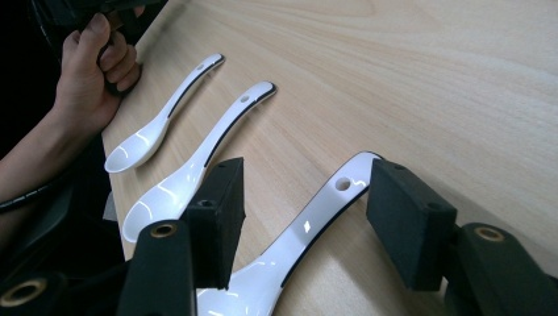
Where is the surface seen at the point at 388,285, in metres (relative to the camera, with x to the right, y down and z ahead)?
(0.041, 0.047, 0.105)

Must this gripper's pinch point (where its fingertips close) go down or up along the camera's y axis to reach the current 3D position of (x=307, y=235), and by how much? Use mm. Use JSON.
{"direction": "down", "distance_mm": 26}

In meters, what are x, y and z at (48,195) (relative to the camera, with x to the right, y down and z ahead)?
(-0.267, 0.044, 0.329)

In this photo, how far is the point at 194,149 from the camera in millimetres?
215

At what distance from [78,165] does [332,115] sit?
0.333 meters

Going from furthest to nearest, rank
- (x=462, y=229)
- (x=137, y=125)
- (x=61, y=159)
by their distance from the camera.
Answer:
1. (x=61, y=159)
2. (x=137, y=125)
3. (x=462, y=229)

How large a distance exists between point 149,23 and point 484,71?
0.430 metres

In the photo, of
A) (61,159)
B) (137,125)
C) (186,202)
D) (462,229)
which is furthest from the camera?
(61,159)

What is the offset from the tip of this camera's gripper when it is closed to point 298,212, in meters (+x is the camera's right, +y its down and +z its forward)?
(0.001, 0.020, 0.028)

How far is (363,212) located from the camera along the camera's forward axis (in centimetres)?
12.1

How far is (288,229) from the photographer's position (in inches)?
4.94

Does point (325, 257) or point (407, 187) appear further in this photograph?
point (325, 257)

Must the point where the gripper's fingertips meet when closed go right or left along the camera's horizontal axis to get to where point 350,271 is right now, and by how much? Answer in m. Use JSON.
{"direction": "right", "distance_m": 0.020}

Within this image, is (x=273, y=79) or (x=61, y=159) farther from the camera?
(x=61, y=159)

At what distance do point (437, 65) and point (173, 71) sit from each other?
0.251m

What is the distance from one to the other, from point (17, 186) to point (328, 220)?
0.358 metres

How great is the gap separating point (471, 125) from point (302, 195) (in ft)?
0.255

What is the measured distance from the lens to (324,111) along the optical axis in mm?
156

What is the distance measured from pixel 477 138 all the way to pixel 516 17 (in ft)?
0.179

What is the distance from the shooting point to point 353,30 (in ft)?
0.548

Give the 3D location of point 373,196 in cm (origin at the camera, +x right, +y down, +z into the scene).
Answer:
(3.1, 1.3, 9.2)

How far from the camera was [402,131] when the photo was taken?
12.5cm

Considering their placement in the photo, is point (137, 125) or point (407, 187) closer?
point (407, 187)

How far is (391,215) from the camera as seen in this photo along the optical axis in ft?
0.265

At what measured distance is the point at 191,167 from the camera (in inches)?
7.29

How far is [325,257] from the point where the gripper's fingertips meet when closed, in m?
0.039

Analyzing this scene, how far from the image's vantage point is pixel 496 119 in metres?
0.105
